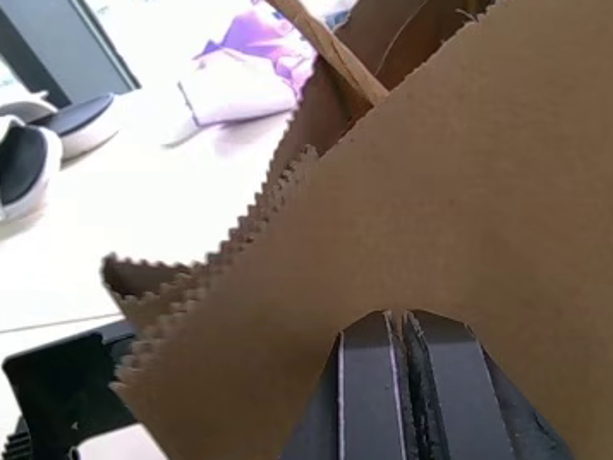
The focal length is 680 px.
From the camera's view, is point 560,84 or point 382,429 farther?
point 560,84

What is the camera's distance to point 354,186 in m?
0.101

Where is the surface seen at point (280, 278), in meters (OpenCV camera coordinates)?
(-0.004, 0.007, 0.099)

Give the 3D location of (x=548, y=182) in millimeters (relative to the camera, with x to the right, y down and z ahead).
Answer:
(39, -8, 107)

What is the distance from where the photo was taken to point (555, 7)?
4.29 inches

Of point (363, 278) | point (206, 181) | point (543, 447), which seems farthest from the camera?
point (206, 181)

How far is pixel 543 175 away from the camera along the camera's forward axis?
10.7cm

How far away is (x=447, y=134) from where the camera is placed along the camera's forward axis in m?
0.104

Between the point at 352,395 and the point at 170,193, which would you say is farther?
the point at 170,193

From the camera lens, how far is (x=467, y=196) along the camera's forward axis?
10.4 cm

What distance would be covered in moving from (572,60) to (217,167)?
39.8 cm

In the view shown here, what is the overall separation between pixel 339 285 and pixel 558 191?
0.039 meters

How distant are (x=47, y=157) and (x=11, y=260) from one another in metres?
0.124

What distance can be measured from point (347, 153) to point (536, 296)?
38 mm

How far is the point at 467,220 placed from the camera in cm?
10.4

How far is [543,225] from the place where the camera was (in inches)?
4.20

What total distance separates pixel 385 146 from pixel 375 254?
0.016m

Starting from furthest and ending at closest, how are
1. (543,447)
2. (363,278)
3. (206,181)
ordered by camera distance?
(206,181)
(363,278)
(543,447)

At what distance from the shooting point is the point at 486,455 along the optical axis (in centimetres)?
6.3

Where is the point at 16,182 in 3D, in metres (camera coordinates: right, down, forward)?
(-0.257, -0.041, 0.615)

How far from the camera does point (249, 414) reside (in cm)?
9.7

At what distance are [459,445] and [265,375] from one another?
4.0 centimetres

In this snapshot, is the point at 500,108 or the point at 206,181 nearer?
the point at 500,108
